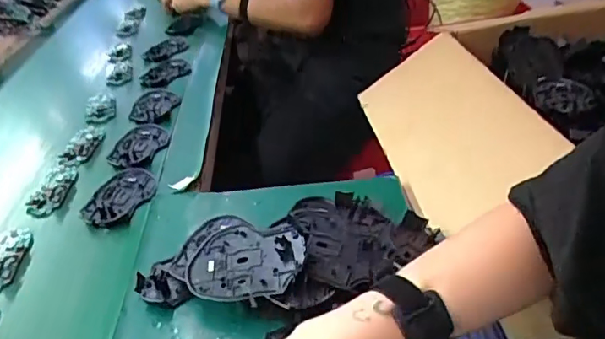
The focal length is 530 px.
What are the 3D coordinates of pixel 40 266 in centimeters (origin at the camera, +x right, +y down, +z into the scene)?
(-28.4, 10.5, 57.7)

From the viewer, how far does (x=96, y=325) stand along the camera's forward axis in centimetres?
48.9

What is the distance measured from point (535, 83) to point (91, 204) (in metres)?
0.63

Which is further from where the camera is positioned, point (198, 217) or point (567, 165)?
point (198, 217)

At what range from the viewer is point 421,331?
14.28 inches

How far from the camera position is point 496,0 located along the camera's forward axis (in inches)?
100.91

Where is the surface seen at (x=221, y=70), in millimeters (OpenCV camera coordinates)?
(-148, -182, 976)

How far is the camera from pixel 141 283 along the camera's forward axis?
20.36 inches

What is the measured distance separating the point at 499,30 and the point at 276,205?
55.1 centimetres

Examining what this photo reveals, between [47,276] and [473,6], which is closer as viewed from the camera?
[47,276]

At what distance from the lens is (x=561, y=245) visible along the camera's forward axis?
0.34 m

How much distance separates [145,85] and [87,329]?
53.5 cm

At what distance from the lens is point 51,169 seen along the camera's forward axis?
0.71m

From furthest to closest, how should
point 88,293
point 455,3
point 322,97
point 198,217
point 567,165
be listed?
point 455,3, point 322,97, point 198,217, point 88,293, point 567,165

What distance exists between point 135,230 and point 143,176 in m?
0.11

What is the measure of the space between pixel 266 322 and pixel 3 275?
289mm

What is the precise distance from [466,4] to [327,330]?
229.2 cm

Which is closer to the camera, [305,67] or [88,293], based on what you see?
[88,293]

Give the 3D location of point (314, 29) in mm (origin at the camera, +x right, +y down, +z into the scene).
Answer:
(28, -324, 1224)

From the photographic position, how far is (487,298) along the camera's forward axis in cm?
38.3

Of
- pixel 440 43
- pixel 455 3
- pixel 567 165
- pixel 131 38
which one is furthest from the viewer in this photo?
pixel 455 3

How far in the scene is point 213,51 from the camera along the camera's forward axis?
99.2 cm

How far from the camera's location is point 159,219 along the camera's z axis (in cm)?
60.4
